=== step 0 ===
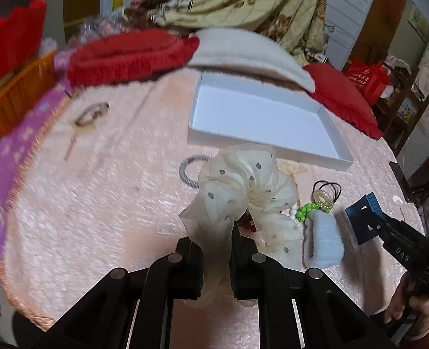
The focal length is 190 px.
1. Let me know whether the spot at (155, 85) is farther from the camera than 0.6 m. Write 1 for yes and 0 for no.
0
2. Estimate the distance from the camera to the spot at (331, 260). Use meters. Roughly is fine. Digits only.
0.18
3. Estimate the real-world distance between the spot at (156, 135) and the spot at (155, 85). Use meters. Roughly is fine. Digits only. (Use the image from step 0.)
0.16
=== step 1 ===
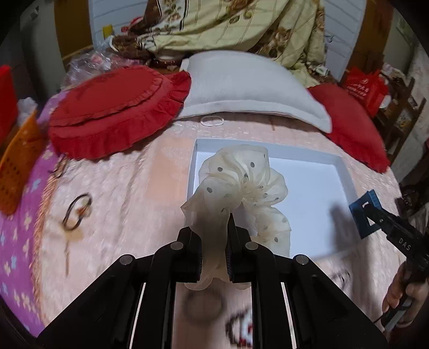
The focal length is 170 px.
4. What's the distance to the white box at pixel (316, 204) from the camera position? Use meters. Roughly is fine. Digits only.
0.26
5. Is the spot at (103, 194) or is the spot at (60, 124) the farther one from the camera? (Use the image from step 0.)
spot at (60, 124)
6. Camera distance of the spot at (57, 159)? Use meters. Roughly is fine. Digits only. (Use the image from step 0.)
0.23
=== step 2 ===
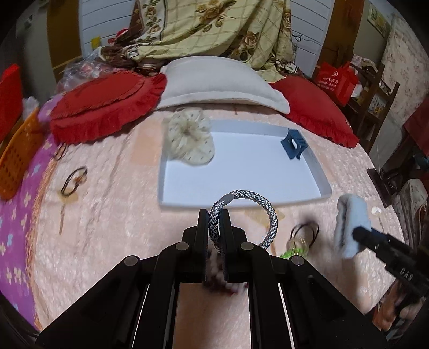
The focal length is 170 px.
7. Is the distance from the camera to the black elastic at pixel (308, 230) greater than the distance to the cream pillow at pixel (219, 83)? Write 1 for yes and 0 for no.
0
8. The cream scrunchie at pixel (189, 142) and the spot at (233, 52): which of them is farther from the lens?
spot at (233, 52)
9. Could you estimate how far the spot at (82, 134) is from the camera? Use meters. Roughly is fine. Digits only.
0.30
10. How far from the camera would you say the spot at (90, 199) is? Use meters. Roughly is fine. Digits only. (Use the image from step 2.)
0.24
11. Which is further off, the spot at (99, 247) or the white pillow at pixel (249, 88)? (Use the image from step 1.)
white pillow at pixel (249, 88)
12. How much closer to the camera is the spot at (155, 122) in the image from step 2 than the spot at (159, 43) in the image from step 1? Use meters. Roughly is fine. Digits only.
0.14
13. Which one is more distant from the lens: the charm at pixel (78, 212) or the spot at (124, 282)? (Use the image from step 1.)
charm at pixel (78, 212)
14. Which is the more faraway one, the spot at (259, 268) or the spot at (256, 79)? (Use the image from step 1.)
spot at (256, 79)
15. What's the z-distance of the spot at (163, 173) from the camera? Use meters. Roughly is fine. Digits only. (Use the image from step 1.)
0.27
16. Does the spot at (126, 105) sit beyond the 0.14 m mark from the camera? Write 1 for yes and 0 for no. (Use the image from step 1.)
1
